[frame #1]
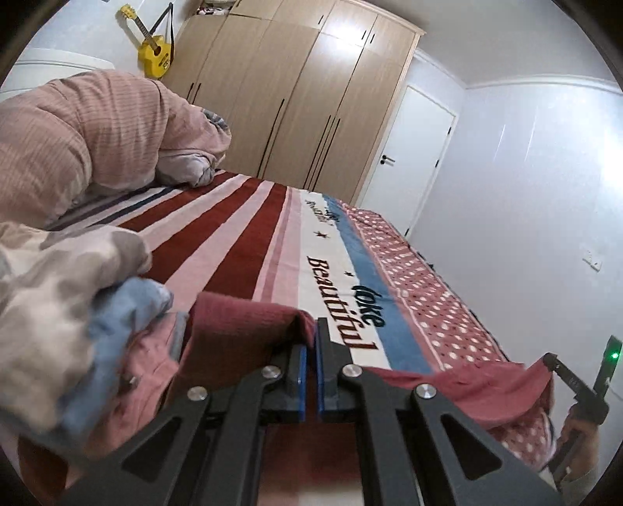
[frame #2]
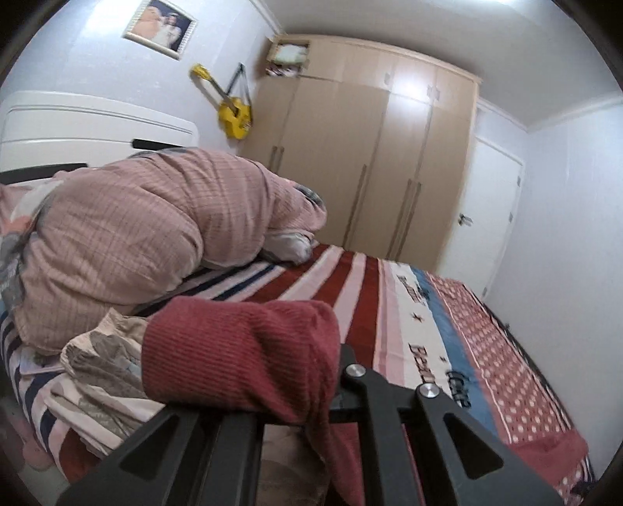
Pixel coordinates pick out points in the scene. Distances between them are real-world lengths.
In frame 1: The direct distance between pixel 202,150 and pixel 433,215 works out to 2620 mm.
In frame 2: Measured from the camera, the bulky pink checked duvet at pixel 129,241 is 325 mm away.
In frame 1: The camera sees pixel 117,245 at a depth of 130 mm.
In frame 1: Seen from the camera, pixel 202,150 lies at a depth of 761 mm.
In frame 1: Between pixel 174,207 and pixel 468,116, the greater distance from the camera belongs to pixel 468,116.
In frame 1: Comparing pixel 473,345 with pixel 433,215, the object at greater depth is pixel 433,215.
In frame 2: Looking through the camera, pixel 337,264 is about 1105 mm away.
